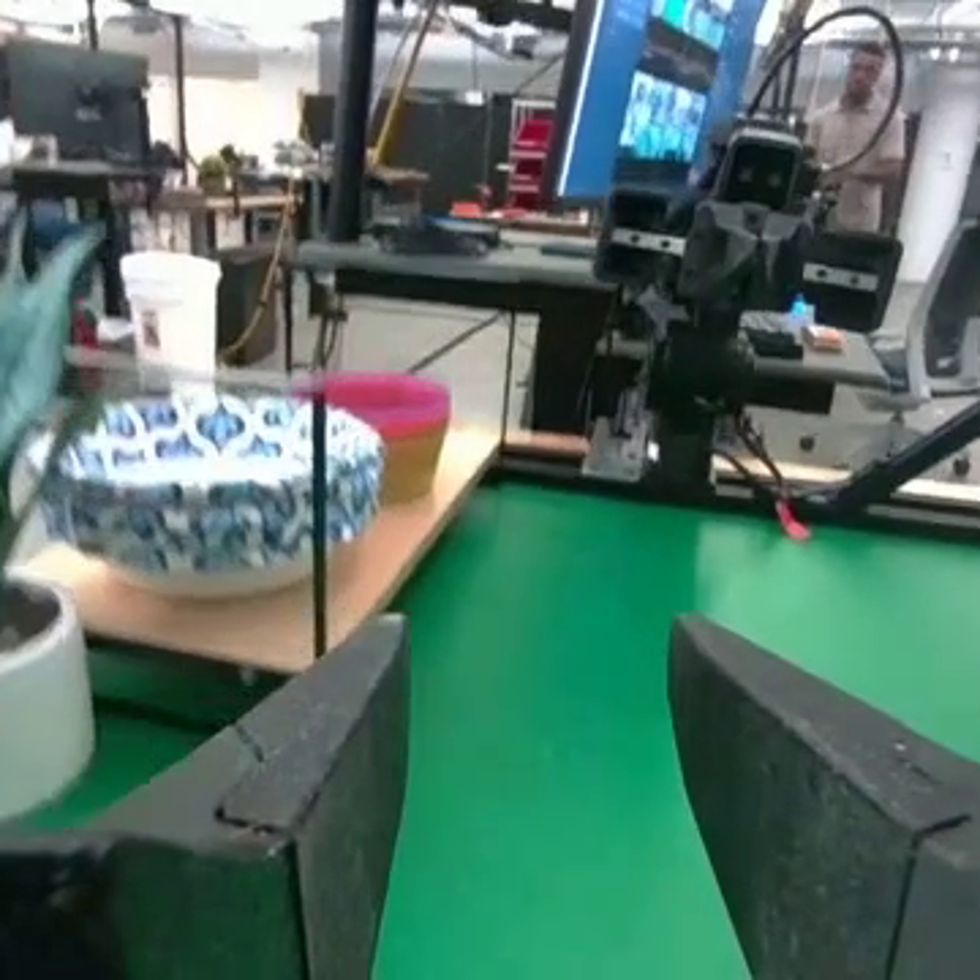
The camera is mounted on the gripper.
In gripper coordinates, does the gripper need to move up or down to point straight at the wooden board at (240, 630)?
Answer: down
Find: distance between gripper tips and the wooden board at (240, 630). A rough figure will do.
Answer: 339 mm
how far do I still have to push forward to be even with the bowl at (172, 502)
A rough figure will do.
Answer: 274 mm
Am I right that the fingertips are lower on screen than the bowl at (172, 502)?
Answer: yes
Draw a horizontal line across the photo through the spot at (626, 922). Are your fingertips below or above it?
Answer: above
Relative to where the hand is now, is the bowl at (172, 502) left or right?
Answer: left
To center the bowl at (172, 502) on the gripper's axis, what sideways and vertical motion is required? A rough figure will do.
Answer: left by 141 mm, down by 81 mm
